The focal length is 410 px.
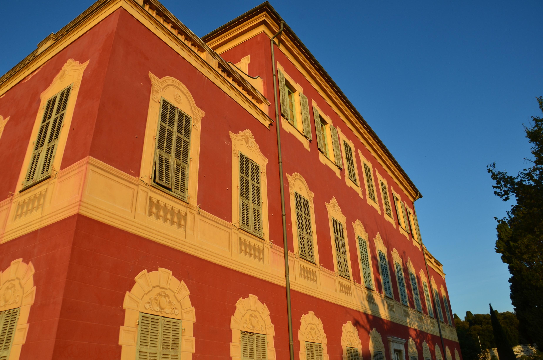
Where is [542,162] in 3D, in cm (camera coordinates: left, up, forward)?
(-1005, 64, 1509)

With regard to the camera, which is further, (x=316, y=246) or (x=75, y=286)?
(x=316, y=246)

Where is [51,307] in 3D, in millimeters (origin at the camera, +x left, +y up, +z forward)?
(2885, -1665, 5340)

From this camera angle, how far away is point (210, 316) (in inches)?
299

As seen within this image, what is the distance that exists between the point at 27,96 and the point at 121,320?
5.94m

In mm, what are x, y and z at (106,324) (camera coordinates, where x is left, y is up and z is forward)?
(2324, -2032, 5750)

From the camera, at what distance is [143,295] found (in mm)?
6445

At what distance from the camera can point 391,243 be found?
20078 mm

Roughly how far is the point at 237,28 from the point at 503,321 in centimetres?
6744

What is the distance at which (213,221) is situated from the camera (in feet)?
27.9

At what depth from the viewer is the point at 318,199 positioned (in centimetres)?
1358

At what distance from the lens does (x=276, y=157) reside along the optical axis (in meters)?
11.9

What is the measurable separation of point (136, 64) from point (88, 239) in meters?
3.69

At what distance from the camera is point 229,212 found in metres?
9.02

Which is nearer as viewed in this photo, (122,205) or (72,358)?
(72,358)

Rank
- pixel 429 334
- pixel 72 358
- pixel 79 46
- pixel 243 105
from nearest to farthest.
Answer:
pixel 72 358 < pixel 79 46 < pixel 243 105 < pixel 429 334

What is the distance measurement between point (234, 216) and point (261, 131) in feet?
11.0

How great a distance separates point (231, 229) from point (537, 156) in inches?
504

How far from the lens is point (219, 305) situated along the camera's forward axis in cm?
791

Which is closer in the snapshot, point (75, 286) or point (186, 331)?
point (75, 286)

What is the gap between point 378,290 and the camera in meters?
16.1

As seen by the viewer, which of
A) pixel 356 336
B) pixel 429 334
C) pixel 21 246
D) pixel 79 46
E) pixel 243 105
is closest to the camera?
pixel 21 246

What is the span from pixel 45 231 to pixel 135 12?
15.8 ft
